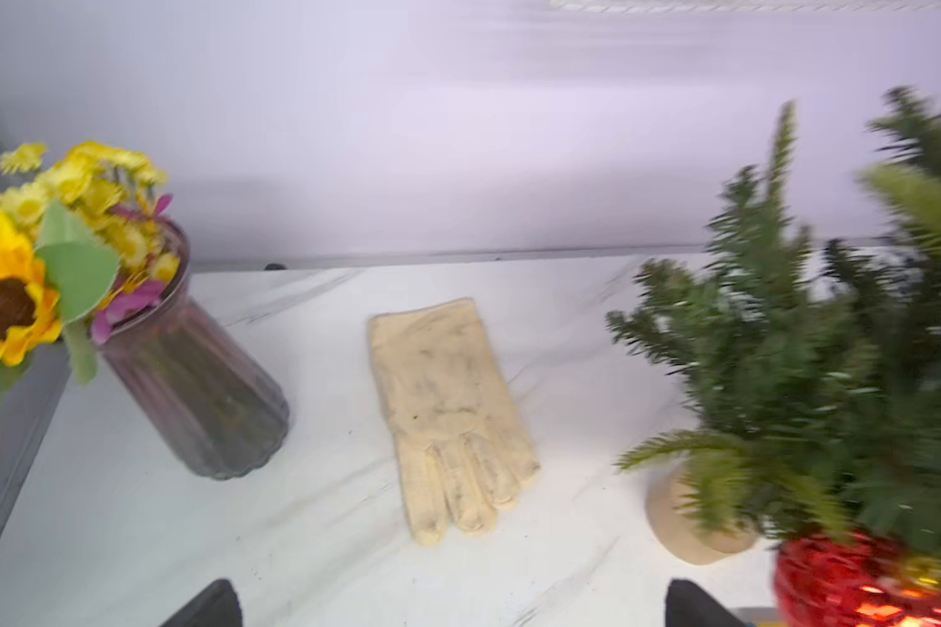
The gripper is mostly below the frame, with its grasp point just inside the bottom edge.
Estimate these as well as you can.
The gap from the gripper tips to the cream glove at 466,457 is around 323 millimeters.
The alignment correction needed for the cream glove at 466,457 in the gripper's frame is 7 millimeters to the right and 177 millimeters down.
